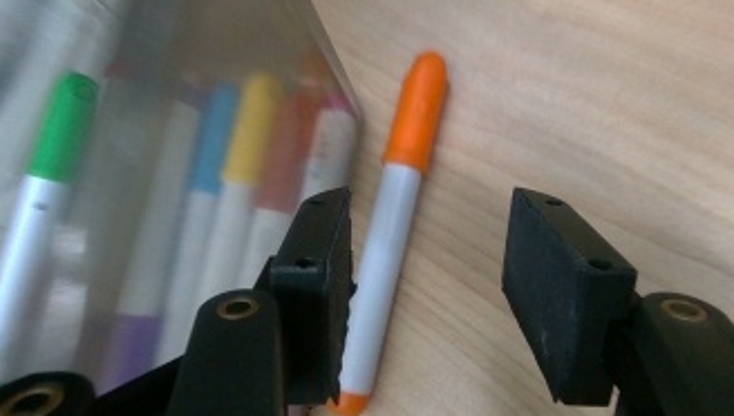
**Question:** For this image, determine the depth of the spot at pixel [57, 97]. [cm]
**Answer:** 20.5

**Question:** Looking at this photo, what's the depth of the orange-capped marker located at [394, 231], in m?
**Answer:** 0.173

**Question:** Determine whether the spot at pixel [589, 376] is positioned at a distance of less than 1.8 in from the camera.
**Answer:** No.

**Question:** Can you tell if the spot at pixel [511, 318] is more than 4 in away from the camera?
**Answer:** Yes.

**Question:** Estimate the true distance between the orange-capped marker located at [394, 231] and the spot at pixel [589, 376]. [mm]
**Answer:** 103

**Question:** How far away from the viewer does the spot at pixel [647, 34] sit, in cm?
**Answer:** 17.4

